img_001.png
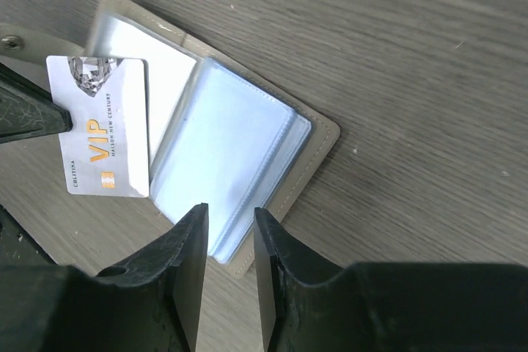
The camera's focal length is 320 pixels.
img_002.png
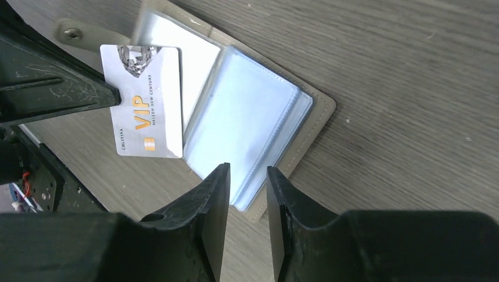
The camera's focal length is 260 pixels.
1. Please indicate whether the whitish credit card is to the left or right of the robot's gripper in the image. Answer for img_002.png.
left
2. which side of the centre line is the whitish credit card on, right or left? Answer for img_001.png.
left
